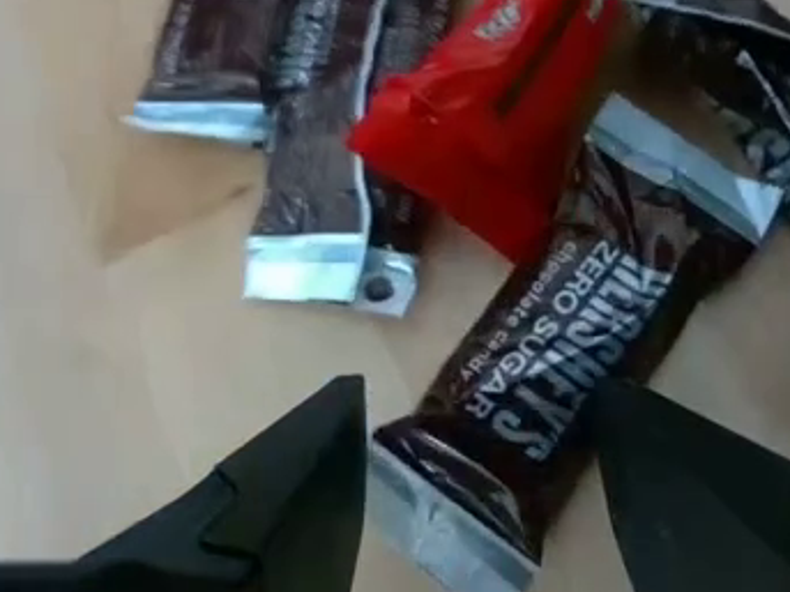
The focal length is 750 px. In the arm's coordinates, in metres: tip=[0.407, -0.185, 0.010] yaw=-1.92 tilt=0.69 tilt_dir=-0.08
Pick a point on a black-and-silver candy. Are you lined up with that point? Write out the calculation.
Black-and-silver candy: pixel (560, 365)
Where the gripper would land, going straight down: (486, 409)
Offset right in the picture ≈ 0.012 m
Offset up in the picture ≈ 0.006 m
Picture right, in the arm's axes = (cos(yaw), sin(yaw)) = (cos(-1.92), sin(-1.92)) = (-0.342, -0.940)
Picture up, in the arm's axes = (-sin(yaw), cos(yaw)) = (0.940, -0.342)
Move = offset right * picture right + offset up * picture up = 0.012 * (-0.342, -0.940) + 0.006 * (0.940, -0.342) = (0.002, -0.013) m
Target = tip + move = (0.407, -0.185) + (0.002, -0.013) = (0.409, -0.198) m
Distance to move = sqrt(0.002^2 + (-0.013)^2) = 0.013 m
Lined up (within 0.02 m)? 0.013 < 0.02, so yes
